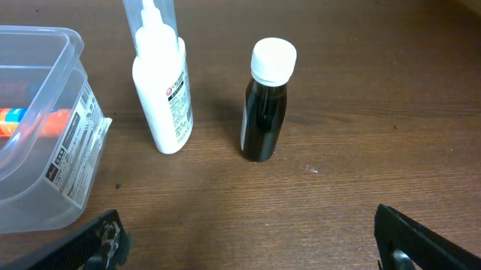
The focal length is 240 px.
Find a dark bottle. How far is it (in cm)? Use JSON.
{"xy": [274, 55], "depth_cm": 16.3}
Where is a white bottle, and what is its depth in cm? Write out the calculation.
Position in the image: (159, 70)
Opposite edges: (133, 78), (187, 71)
Size in pixels = sqrt((187 - 133)^2 + (78 - 71)^2) = 54 px
Actual size: about 4.1 cm
Distance from the camera = focal length * actual size / size in pixels = 240 * 4.1 / 54 = 18.2 cm
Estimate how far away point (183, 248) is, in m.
0.188
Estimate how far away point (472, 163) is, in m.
0.254
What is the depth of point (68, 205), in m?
0.169
